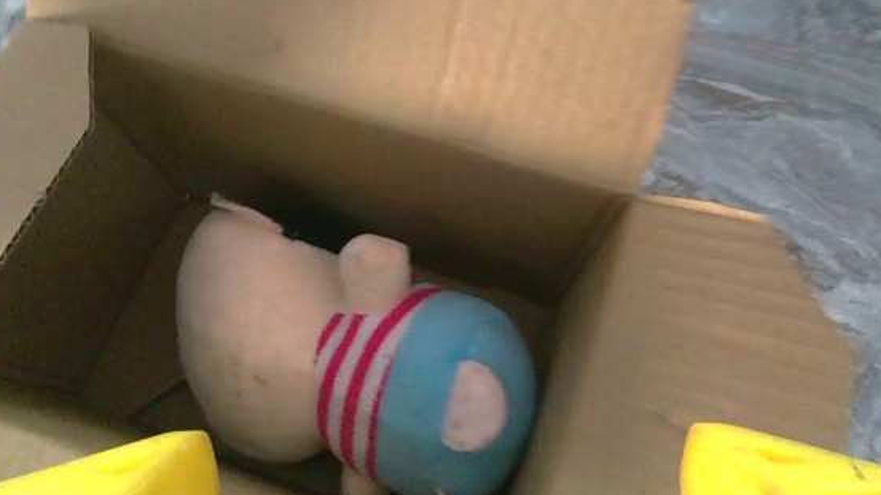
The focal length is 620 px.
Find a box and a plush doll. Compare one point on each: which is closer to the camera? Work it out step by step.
Box: pixel (453, 86), depth ≈ 20.5 cm
Plush doll: pixel (311, 349), depth ≈ 24.2 cm
Compare the depths: 20.5 < 24.2
Closer to the camera: box
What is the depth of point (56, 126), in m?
0.195
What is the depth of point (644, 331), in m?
0.179
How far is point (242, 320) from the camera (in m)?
0.242
